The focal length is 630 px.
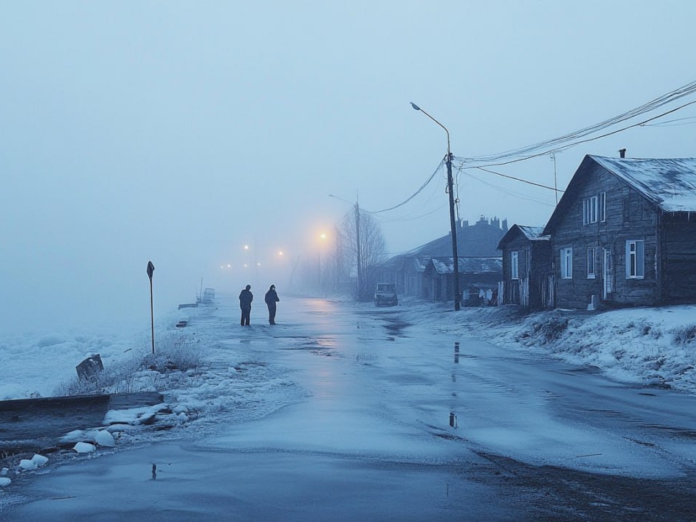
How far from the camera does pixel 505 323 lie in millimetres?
27730

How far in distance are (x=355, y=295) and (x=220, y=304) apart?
1426cm

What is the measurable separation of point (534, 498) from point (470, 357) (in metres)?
12.7

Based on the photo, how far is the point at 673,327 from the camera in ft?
58.2

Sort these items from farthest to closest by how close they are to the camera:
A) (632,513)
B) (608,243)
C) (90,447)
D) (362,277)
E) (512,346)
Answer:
(362,277)
(608,243)
(512,346)
(90,447)
(632,513)

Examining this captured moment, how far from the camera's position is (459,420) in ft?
30.4

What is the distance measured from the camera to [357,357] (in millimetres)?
17535

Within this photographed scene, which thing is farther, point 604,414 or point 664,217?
point 664,217

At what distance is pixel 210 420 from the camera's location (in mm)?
9141

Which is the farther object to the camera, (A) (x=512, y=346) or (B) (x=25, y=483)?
(A) (x=512, y=346)

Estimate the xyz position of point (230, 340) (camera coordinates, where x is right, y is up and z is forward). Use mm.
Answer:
(-4169, -2810, 22141)

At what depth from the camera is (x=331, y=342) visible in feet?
71.4

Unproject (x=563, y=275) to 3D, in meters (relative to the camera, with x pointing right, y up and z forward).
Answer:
(10.34, -0.70, 31.12)

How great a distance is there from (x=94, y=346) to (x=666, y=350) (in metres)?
25.7

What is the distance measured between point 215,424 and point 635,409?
22.0 ft

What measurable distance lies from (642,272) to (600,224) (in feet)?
12.2

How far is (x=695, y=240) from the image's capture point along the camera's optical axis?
2300cm

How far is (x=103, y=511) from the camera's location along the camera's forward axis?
16.7 feet

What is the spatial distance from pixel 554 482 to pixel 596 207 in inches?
943

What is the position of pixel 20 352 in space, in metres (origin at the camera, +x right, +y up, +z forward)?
(-15.71, -4.38, 29.43)

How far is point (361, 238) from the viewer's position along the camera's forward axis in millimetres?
77440

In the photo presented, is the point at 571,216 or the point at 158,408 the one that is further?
the point at 571,216

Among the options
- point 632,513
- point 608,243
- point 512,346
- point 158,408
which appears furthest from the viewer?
point 608,243
